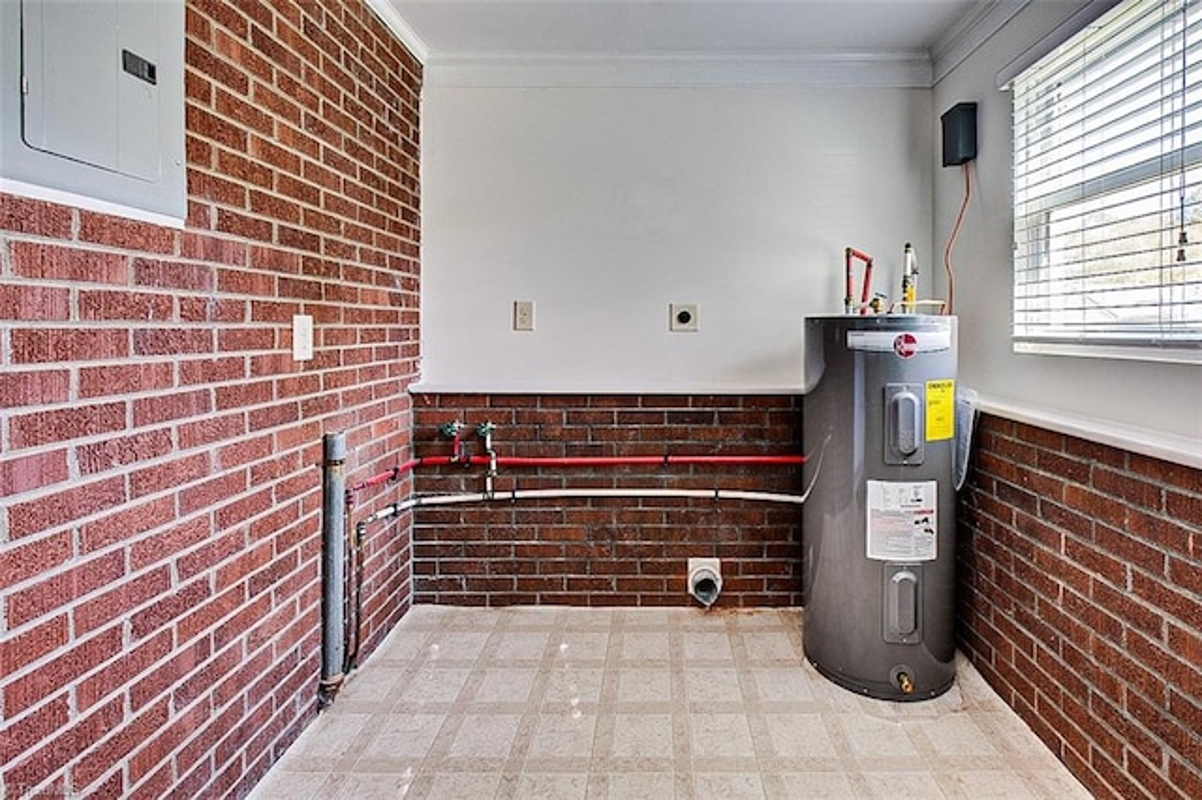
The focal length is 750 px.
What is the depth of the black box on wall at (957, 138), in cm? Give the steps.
Opposite edges: (959, 101), (959, 166)
True span ≈ 23.0 cm
Span in pixels = 166 − 101 = 65 px
Distance = focal length × true span ÷ span in pixels = 750 × 23.0 ÷ 65 = 265.4 cm
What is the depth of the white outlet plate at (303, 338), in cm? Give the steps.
Opposite edges: (303, 314), (303, 361)
True span ≈ 13.3 cm
Span in pixels = 361 − 314 = 47 px
Distance = focal length × true span ÷ span in pixels = 750 × 13.3 ÷ 47 = 212.2 cm
